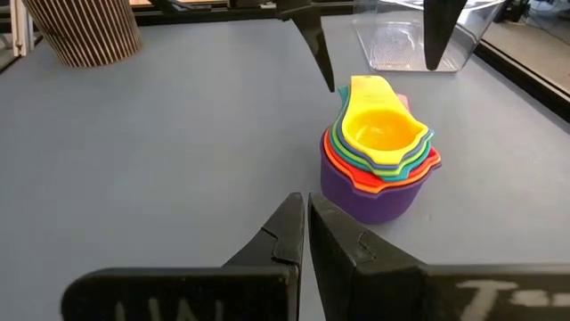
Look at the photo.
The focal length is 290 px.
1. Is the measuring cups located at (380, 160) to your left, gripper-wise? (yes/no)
No
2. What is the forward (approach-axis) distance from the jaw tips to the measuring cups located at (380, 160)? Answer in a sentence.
To be level with the measuring cups located at (380, 160), the gripper must still advance 3.2 inches.
